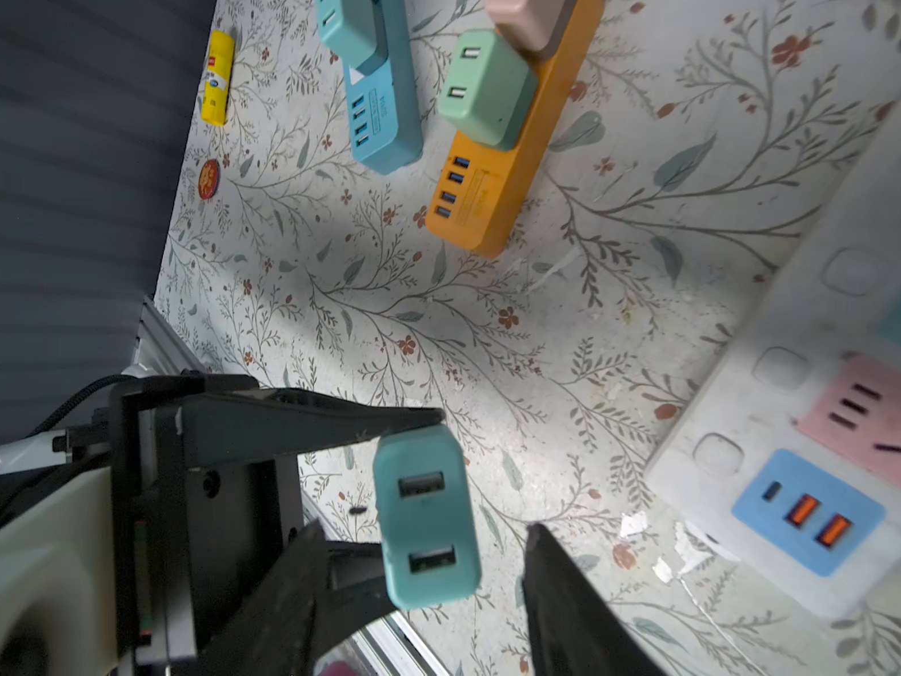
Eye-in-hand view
**Question:** Would a small move of the gripper to the camera's left take it farther from the strip seen at (x=823, y=405)?
**Answer:** Yes

**Question:** If the image is revealed gradually from the bottom up, which of the strip seen at (x=823, y=405) or the plug seen at (x=425, y=519) appears last?
**Answer:** The strip

**Question:** After rotating the image 360 degrees, is the plug seen at (x=425, y=519) on the right or left of the strip seen at (x=823, y=405)?
**Answer:** Left

